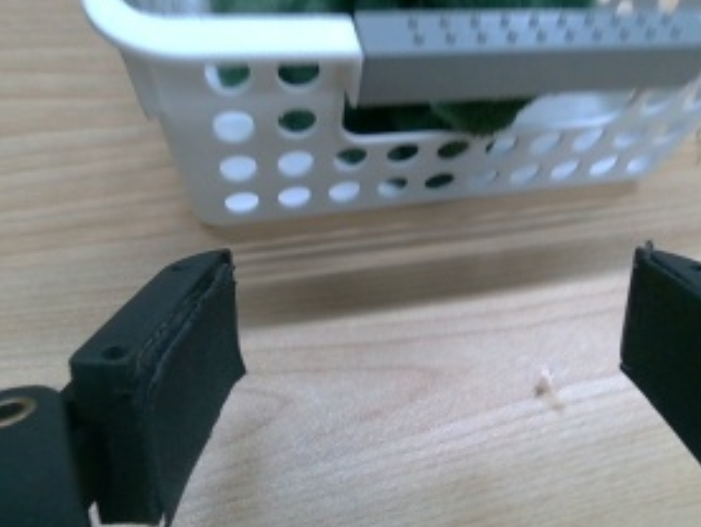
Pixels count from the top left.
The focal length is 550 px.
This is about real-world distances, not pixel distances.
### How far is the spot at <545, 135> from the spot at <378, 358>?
about 7.7 cm

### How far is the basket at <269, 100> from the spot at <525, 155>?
about 7.9 cm

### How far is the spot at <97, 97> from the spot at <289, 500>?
about 14.5 cm

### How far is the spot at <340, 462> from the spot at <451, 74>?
about 9.4 cm

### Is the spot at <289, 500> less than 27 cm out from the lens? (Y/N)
Y

